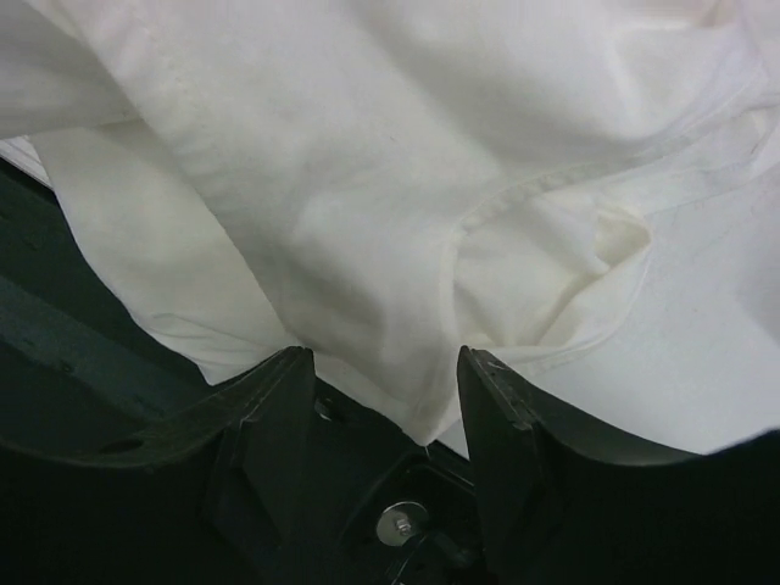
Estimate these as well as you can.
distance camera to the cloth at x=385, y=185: 15 centimeters.
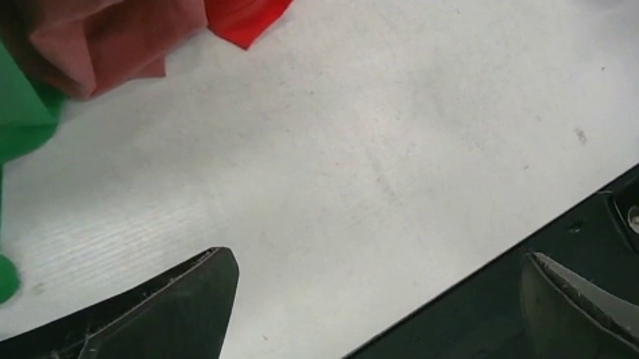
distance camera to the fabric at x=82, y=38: 30 centimeters.
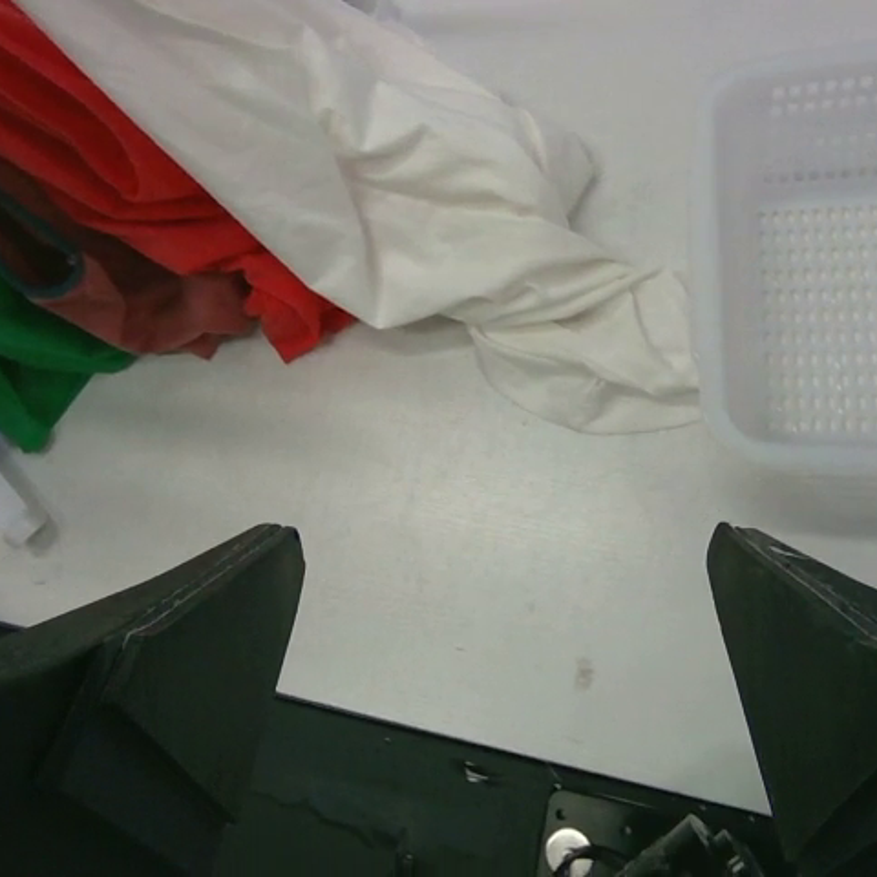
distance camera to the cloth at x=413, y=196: 52 centimeters.
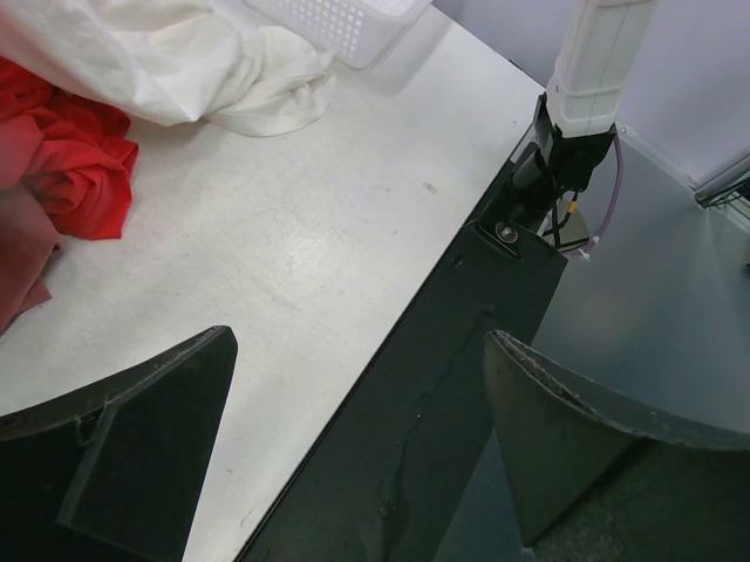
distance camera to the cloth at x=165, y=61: 44 centimeters.
